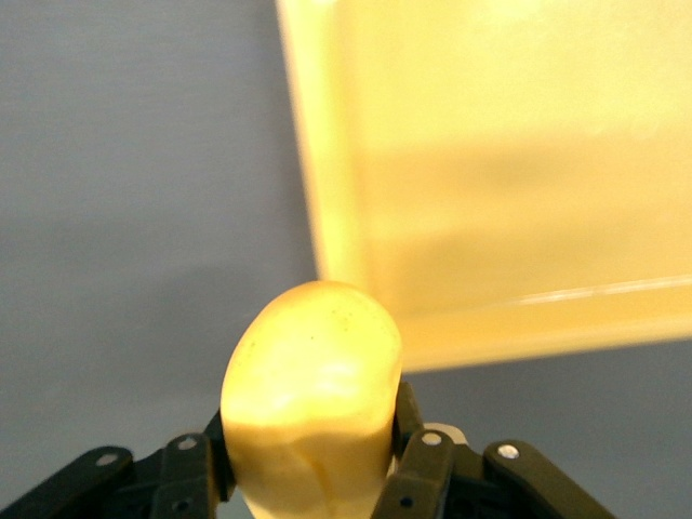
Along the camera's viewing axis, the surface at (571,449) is 13 inches out.
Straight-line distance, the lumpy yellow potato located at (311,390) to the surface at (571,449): 13 inches.
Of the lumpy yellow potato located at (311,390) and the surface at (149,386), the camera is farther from the surface at (149,386).
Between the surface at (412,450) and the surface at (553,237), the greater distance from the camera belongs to the surface at (553,237).
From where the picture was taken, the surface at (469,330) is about 11 inches away.
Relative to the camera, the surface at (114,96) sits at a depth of 9 inches.
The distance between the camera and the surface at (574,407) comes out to 13 inches.
